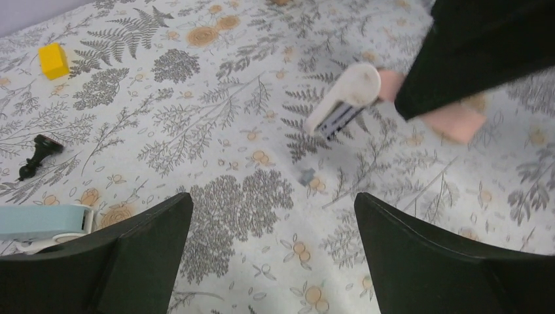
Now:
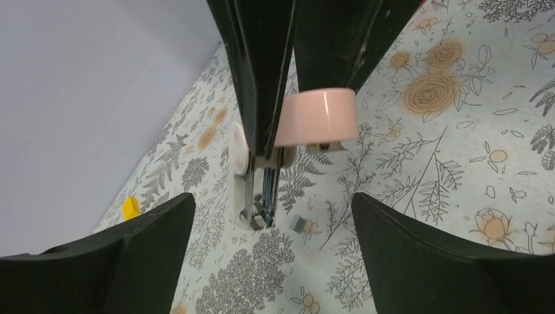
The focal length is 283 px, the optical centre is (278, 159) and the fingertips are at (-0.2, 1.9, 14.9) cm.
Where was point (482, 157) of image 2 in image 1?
[475, 192]
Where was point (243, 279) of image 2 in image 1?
[225, 206]
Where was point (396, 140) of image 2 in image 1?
[416, 148]
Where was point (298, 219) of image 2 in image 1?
[305, 173]
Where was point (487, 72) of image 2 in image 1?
[495, 133]
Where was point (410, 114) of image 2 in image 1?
[432, 133]
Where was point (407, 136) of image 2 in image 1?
[425, 149]
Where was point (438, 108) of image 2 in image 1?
[455, 139]
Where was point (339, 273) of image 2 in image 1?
[336, 233]
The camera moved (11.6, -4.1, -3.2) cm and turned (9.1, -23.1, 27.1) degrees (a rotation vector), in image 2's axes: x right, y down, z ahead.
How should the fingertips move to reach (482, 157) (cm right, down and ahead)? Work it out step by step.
Same point in image 1: (475, 192)
Lens distortion: small
Without the rotation = (475, 192) rotated by (-9.1, 23.1, -27.1) degrees = (729, 84)
Parallax in x = 729 - 482 = 247 px
Pixels from centre = 729 - 278 = 451 px
Depth = (focal length * move right - pixels from centre * move ahead) / parallax = (283 * 11.6 - 451 * (-3.2)) / 247 = (3282.8 - (-1443.2)) / 247 = 4726 / 247 = 19.1 cm
Right of the camera ~ 14.0 cm
Down from the camera ~ -0.1 cm
From the fingertips = (right, down, depth) - fingertips = (14.0, -0.1, 19.1) - (-0.2, 1.9, 14.9) = (14.2, -2.0, 4.2) cm
Is that point where the fingertips would close? no
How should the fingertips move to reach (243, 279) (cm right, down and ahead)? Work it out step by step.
Same point in image 1: (225, 206)
Lens distortion: small
Without the rotation = (225, 206) rotated by (-9.1, 23.1, -27.1) degrees = (378, 247)
Parallax in x = 378 - 243 = 135 px
Pixels from centre = 378 - 278 = 100 px
Depth = (focal length * move right - pixels from centre * move ahead) / parallax = (283 * 11.6 - 100 * (-3.2)) / 135 = (3282.8 - (-320)) / 135 = 3602.8 / 135 = 26.7 cm
Right of the camera = (x - centre x) * depth / focal length = (243 - 278) * 26.7 / 283 = -3.3 cm
Down from the camera = (y - centre y) * depth / focal length = (279 - 159) * 26.7 / 283 = 11.3 cm
From the fingertips = (right, down, depth) - fingertips = (-3.3, 11.3, 26.7) - (-0.2, 1.9, 14.9) = (-3.1, 9.4, 11.8) cm
Is that point where the fingertips would close? no
